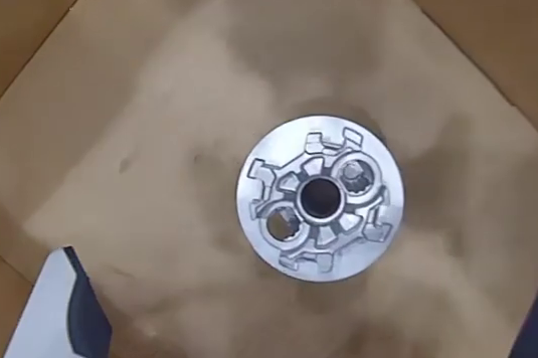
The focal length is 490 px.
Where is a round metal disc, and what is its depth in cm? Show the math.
Pixel: (321, 189)
Opposite edges: (236, 198), (403, 198)
Span in pixels = 403 - 236 = 167 px
Actual span ≈ 5.9 cm
Distance = focal length · actual span / span in pixels = 490 · 5.9 / 167 = 17.3 cm
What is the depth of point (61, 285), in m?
0.100
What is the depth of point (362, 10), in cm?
21.2
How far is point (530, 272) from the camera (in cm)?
23.3
